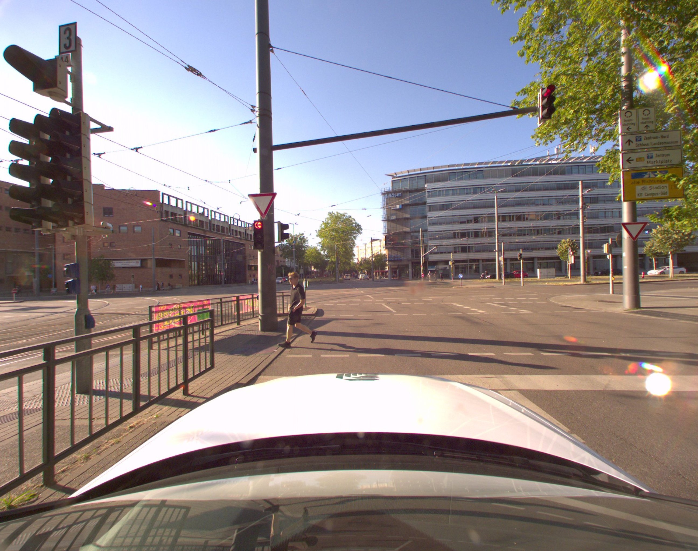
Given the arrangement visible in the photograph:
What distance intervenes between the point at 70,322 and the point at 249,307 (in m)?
8.30

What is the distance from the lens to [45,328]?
31.5 ft

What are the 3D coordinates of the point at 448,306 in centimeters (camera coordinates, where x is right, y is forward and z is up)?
(448, 1240, -151)

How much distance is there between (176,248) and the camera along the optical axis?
5778cm

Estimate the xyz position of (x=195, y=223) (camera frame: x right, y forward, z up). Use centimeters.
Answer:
(-3962, 6533, 1241)

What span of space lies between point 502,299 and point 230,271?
233ft

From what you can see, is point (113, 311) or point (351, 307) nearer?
point (351, 307)

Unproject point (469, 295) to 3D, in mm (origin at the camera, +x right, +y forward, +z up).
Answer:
(8019, 18081, -1434)

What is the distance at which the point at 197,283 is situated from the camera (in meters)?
62.9

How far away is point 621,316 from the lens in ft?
29.0

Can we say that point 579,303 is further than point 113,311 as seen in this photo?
No

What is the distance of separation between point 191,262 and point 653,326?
72206 mm

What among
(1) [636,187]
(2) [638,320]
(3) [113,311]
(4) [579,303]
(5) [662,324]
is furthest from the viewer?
(3) [113,311]

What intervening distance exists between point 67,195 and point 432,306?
1218 centimetres

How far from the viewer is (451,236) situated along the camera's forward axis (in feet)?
194

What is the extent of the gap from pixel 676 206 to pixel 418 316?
1101 cm

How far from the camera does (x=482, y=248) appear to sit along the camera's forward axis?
5819 centimetres

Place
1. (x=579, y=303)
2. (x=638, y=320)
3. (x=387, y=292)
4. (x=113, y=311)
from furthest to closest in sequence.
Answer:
1. (x=387, y=292)
2. (x=113, y=311)
3. (x=579, y=303)
4. (x=638, y=320)

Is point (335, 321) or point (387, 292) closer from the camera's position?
point (335, 321)

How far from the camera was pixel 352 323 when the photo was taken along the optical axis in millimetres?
8315

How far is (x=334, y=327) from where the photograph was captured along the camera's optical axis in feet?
26.1

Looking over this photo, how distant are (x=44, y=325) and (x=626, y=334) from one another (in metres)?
19.5

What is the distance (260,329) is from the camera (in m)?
7.50
